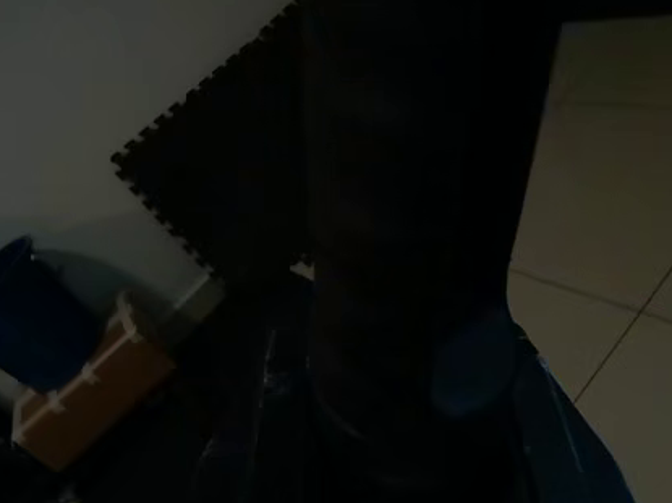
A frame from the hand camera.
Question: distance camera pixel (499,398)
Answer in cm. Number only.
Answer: 6.7

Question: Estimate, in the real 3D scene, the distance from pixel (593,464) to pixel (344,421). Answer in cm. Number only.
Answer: 2.6

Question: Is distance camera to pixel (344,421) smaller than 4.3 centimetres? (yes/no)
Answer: No

